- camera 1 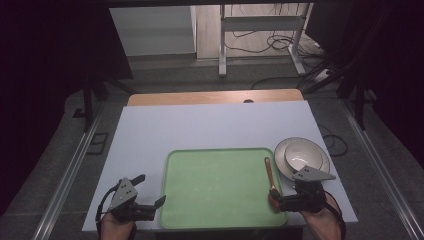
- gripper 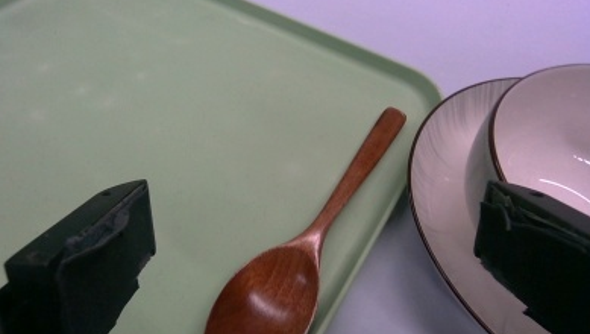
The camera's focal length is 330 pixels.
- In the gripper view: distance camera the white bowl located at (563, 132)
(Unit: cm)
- The depth is 17.1 cm.
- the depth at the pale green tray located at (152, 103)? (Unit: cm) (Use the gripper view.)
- It's 23.0 cm away.
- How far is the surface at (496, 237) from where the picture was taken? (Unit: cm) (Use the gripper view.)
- I'd estimate 8.3 cm.
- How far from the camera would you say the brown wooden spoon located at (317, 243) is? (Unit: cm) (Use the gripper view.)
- Approximately 16.7 cm.
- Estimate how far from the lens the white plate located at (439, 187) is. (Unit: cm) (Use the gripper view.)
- It's about 18.9 cm away.
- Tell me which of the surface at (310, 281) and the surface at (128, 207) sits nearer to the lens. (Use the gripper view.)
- It's the surface at (128, 207).
